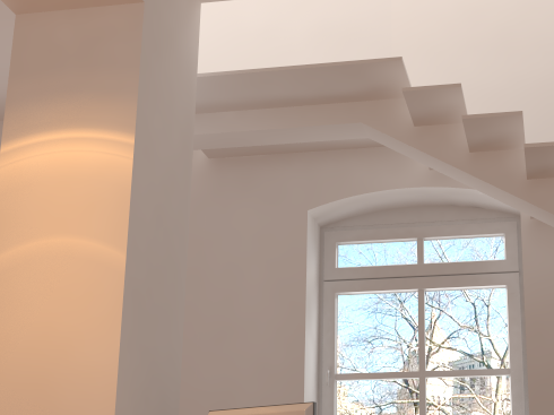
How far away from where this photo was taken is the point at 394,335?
796 centimetres

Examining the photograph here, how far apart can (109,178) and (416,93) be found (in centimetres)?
164

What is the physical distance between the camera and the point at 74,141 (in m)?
4.53

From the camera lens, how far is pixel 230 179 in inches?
253

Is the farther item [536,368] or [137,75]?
[536,368]

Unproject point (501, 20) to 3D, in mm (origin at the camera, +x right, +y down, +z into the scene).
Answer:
(1417, -1180, 6286)

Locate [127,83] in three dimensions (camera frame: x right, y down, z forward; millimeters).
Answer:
(-656, -548, 4558)

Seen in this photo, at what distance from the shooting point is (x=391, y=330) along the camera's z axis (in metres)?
7.98

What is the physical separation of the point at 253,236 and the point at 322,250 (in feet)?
1.64

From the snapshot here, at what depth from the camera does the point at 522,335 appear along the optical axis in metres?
5.96

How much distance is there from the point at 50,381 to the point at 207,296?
2090 millimetres

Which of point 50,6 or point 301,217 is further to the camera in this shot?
point 301,217

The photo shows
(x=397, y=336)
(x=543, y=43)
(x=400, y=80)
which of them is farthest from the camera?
(x=397, y=336)

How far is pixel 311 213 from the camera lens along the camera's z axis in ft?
20.6

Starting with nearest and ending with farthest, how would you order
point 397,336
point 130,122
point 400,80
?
point 130,122 → point 400,80 → point 397,336

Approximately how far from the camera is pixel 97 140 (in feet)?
14.8

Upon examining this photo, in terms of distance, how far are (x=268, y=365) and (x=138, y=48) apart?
2214mm

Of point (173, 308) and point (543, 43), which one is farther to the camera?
point (543, 43)

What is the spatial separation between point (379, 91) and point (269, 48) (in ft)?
4.56

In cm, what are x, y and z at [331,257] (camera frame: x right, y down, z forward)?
(35, 32, 643)

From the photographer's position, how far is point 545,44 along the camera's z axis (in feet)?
20.2

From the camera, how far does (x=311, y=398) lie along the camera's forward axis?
237 inches

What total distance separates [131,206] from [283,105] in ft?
5.23
